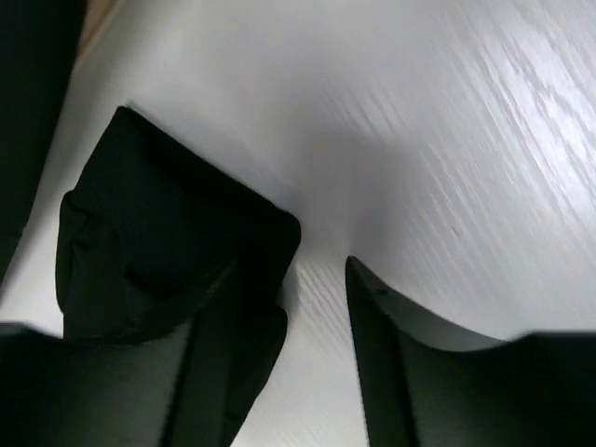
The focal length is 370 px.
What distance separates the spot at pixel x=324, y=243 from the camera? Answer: 148mm.
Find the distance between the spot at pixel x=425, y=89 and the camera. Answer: 120mm.
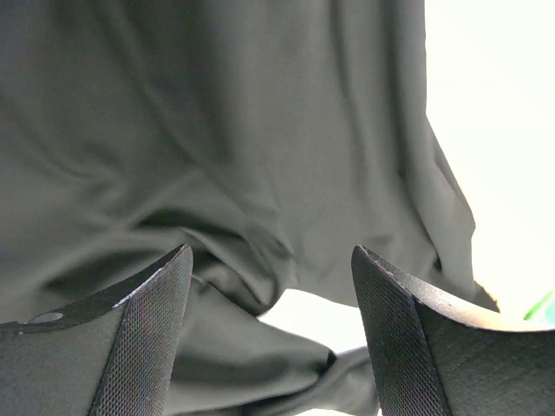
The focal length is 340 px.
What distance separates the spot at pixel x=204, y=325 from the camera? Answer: 226mm.
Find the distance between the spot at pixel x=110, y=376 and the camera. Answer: 74mm.
